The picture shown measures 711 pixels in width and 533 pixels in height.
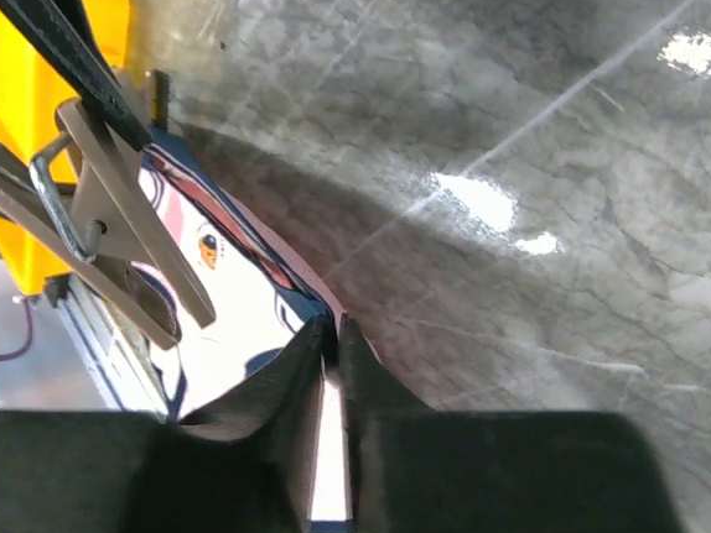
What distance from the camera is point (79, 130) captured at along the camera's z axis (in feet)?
0.321

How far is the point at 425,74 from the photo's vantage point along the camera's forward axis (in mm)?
183

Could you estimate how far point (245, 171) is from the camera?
0.263 metres

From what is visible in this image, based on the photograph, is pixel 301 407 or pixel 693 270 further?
pixel 693 270

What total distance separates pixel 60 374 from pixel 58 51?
1.801 ft

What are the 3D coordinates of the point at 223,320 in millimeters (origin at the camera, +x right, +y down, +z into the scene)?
(-79, 33, 289)

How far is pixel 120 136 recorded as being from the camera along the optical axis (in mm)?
102

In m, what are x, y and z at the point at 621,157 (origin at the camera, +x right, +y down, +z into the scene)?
(0.078, -0.032, 0.144)

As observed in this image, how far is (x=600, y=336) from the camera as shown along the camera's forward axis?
15.5 centimetres

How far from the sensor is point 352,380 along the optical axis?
0.094 meters

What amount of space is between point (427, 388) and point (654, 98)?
0.131 metres

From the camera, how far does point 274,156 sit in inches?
9.68

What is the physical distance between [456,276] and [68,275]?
42.7 cm

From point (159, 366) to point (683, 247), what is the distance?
1.129ft

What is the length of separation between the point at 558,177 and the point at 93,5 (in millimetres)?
303

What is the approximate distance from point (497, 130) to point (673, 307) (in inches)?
3.06

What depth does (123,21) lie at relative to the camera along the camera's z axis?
1.045 ft

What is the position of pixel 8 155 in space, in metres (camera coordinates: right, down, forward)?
(-0.072, -0.023, 0.099)

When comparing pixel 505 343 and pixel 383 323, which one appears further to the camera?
pixel 383 323

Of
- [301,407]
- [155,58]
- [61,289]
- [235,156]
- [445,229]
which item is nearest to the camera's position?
[301,407]

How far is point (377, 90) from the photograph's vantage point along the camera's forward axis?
0.198 m

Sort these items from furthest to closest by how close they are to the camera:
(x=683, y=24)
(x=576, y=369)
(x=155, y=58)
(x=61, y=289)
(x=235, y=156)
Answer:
1. (x=61, y=289)
2. (x=155, y=58)
3. (x=235, y=156)
4. (x=576, y=369)
5. (x=683, y=24)

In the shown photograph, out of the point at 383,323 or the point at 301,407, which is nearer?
the point at 301,407
